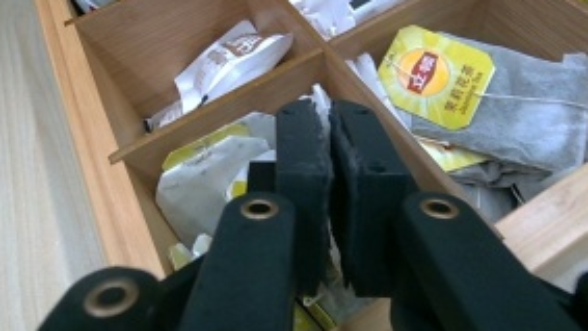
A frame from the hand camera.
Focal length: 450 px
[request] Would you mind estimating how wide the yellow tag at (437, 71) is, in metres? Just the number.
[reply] 0.030
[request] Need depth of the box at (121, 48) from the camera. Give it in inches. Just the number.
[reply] 7.3
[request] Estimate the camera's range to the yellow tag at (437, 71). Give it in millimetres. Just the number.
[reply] 141
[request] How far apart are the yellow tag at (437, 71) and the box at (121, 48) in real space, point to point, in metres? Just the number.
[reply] 0.123
